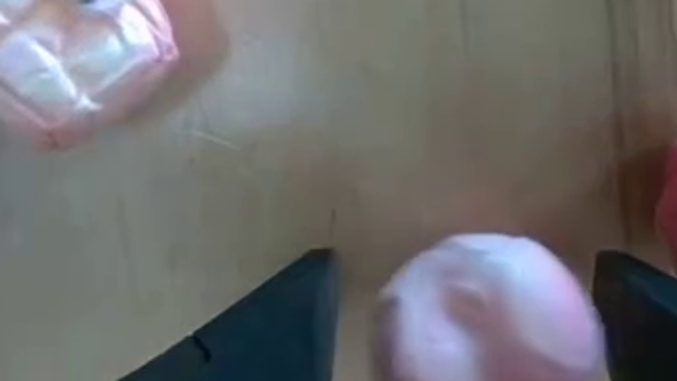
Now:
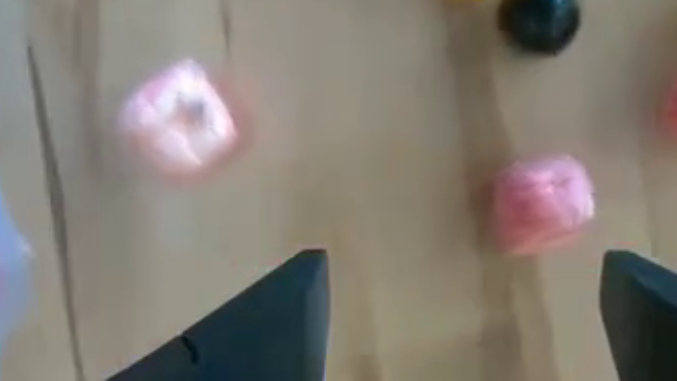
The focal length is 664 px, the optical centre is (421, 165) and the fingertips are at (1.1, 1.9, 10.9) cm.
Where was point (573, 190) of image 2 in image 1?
out of view
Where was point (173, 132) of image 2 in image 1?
[28, 41]
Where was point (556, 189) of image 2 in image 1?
out of view
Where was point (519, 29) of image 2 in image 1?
out of view
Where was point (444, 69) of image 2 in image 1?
out of view
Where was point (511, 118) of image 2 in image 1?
out of view
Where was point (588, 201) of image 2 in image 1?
out of view
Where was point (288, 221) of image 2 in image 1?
[280, 215]
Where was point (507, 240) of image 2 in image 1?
out of view
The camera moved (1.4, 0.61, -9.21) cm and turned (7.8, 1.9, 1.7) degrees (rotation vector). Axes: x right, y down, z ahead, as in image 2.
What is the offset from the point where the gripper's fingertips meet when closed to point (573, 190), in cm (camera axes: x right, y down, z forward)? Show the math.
Match in image 1: out of view, so can't triangulate
Estimated depth ≈ 18.2 cm
Right of the camera = (x - centre x) × depth / focal length = (573 - 421) × 18.2 / 664 = 4.2 cm
Down from the camera = (y - centre y) × depth / focal length = (190 - 165) × 18.2 / 664 = 0.7 cm
Offset = (right, down, depth) - fingertips = (4.2, 0.7, 18.2) - (1.1, 1.9, 10.9) = (3.1, -1.2, 7.3) cm
Between the fingers? no
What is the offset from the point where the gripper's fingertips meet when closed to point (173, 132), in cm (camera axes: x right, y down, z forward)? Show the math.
Match in image 1: (28, 41)
Lens distortion: small
With the camera's turn undone = (28, 41) rotated by (-7.8, -1.9, -1.7) degrees = (2, 143)
Disparity in x = 2 - 173 = -171 px
Pixels from centre = 2 - 421 = -419 px
Depth = (focal length × move right - pixels from centre × move ahead) / disparity = (664 × 1.4 - (-419) × (-9.21)) / (-171) = (929.6 - 3858.99) / (-171) = -2929.39 / (-171) = 17.1 cm
Right of the camera = (x - centre x) × depth / focal length = (173 - 421) × 17.1 / 664 = -6.4 cm
Down from the camera = (y - centre y) × depth / focal length = (132 - 165) × 17.1 / 664 = -0.8 cm
Offset = (right, down, depth) - fingertips = (-6.4, -0.8, 17.1) - (1.1, 1.9, 10.9) = (-7.5, -2.7, 6.2) cm
Between the fingers? no
